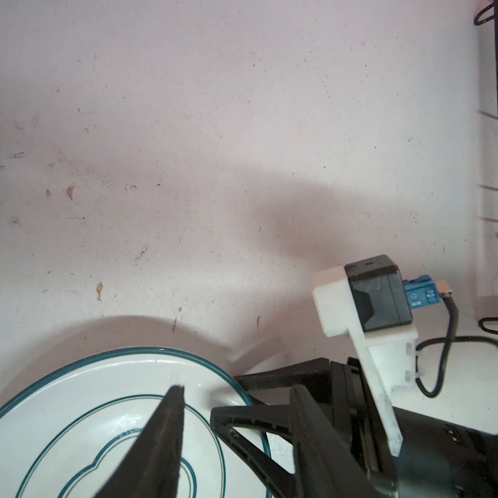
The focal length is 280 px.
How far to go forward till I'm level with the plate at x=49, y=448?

around 38 millimeters

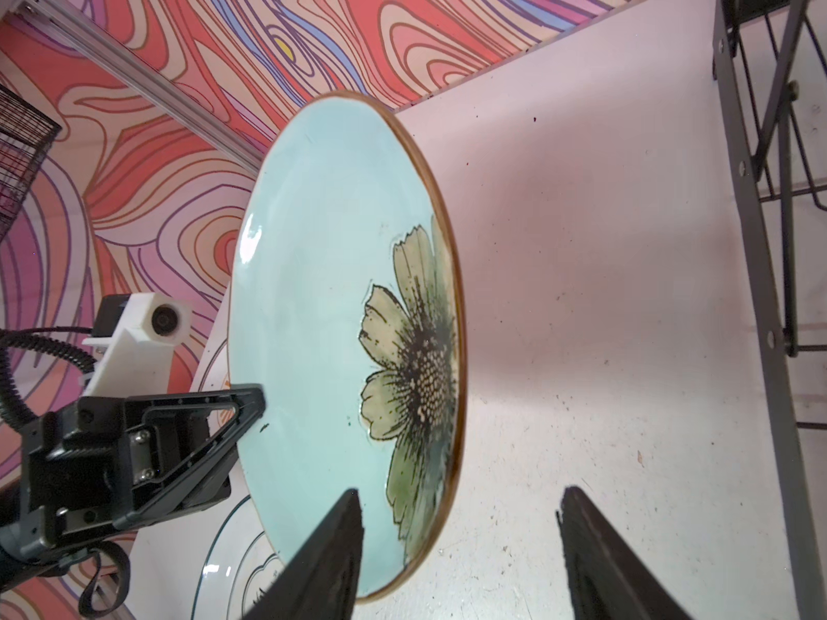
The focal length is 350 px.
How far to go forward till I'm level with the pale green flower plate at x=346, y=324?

around 77 millimeters

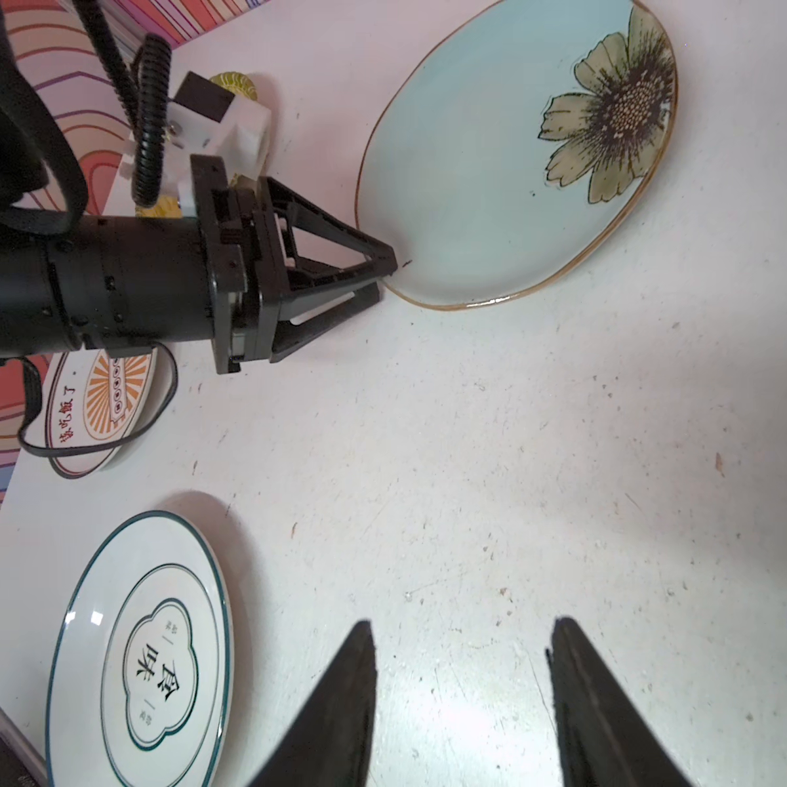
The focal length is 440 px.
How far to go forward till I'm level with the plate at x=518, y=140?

around 256 millimeters

